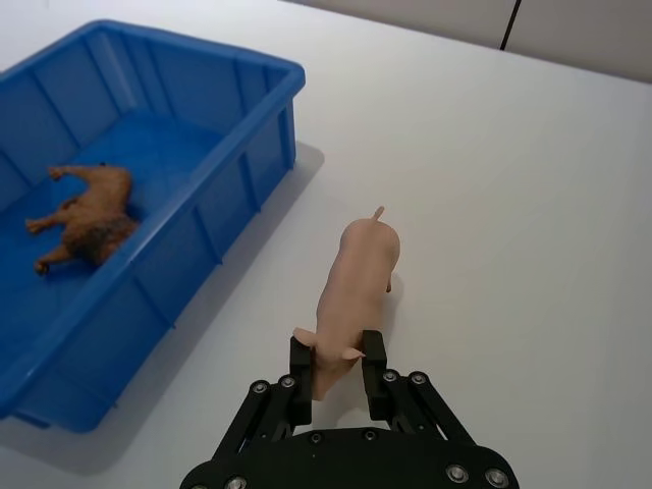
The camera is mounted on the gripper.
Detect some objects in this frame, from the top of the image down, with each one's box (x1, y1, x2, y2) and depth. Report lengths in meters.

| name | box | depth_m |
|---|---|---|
| blue plastic bin | [0, 21, 305, 432] | 0.325 |
| brown toy lion | [25, 163, 138, 275] | 0.226 |

